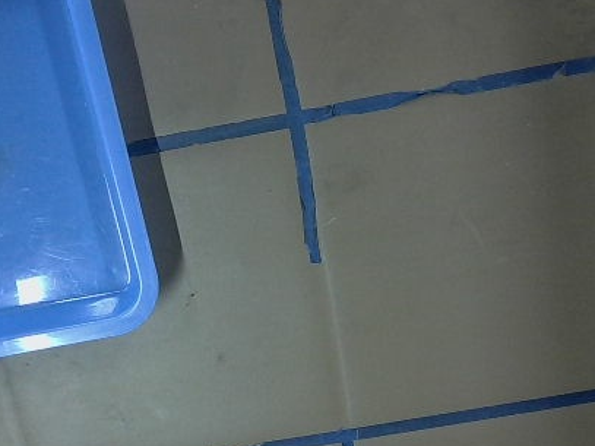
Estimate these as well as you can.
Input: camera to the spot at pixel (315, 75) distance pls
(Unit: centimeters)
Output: 45.4
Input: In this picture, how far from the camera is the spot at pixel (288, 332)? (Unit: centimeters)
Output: 49.2
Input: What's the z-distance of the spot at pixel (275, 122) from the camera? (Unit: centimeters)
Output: 46.0
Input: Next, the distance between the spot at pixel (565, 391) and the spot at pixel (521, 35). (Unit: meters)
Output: 0.260
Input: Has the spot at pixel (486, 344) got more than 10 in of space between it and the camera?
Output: Yes.
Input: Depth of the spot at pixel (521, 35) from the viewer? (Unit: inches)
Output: 17.8
